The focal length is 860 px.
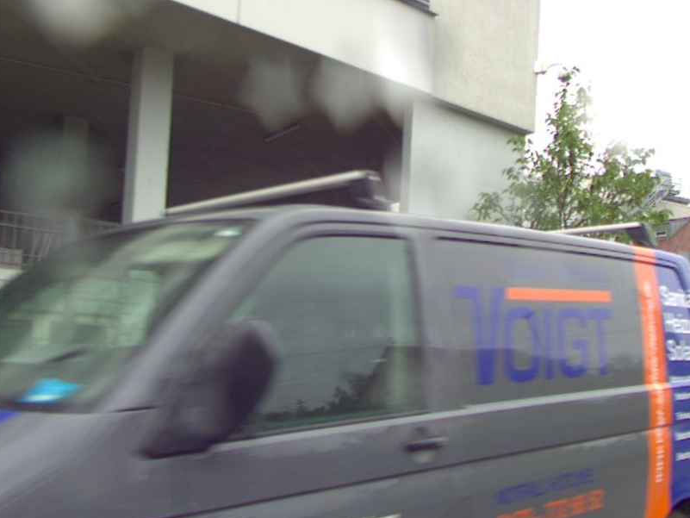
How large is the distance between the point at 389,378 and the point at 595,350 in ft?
3.64

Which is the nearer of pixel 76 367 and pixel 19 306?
pixel 76 367

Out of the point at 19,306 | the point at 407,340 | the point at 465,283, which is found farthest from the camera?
the point at 19,306

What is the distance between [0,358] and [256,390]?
3.33ft

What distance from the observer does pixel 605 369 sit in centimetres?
359

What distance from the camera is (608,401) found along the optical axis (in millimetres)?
3524

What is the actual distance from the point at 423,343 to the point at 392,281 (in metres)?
0.24

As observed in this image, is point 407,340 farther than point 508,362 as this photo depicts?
No

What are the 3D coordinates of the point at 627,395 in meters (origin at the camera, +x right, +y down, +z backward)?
(1.18, 0.56, -3.70)

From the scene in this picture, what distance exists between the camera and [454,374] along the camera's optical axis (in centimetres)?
290

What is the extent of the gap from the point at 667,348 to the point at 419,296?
1.75 meters

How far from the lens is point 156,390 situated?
3883 mm

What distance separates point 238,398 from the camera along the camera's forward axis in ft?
11.5

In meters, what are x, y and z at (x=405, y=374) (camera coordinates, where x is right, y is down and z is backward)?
(0.20, 0.38, -2.88)

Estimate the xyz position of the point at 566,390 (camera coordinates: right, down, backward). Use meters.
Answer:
(0.85, 0.49, -3.38)

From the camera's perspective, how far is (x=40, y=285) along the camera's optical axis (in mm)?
3439

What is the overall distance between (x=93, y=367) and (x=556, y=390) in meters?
1.84

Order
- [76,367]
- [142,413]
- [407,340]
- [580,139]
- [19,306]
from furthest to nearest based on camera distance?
[580,139], [142,413], [19,306], [407,340], [76,367]

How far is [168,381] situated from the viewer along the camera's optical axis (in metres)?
3.96

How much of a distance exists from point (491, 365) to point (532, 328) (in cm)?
30

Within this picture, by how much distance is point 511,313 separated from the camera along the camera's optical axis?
10.6ft

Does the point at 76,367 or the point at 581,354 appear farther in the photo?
the point at 581,354

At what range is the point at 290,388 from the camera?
333cm
